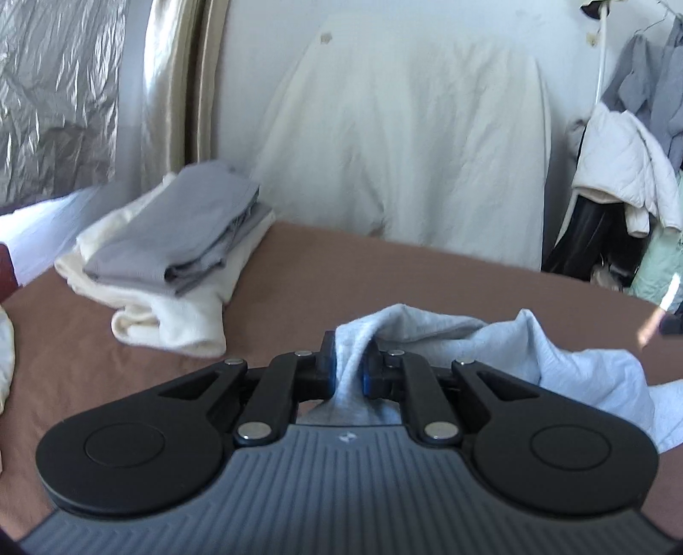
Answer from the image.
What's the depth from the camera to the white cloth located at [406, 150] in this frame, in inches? 28.3
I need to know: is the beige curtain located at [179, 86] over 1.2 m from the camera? No
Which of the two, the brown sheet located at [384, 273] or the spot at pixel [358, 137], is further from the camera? spot at pixel [358, 137]
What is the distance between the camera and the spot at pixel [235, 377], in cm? 8.5
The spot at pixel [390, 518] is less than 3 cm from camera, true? No
